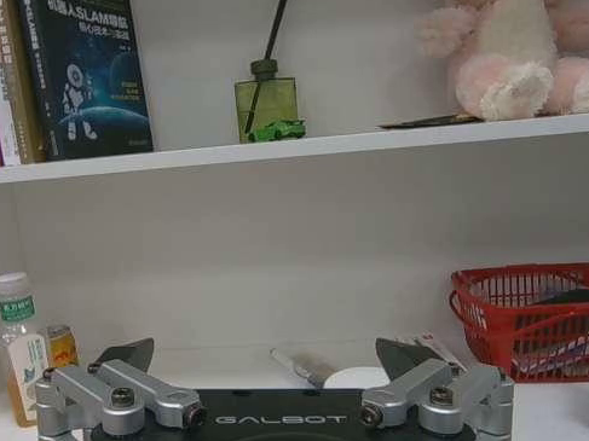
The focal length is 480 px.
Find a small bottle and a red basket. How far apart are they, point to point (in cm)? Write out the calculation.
Small bottle: pixel (19, 343), depth ≈ 61.3 cm
Red basket: pixel (542, 343), depth ≈ 60.8 cm
Offset across the image ≈ 67.4 cm
Depth offset = 61.3 − 60.8 = 0.5 cm
Straight-line distance = √(offset across the image² + depth offset²) = √(67.4² + 0.5²) = 67.4 cm
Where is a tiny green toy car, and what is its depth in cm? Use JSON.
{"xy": [286, 128], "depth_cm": 56.1}
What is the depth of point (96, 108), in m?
0.647
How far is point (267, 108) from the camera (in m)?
0.704
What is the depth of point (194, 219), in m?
0.789
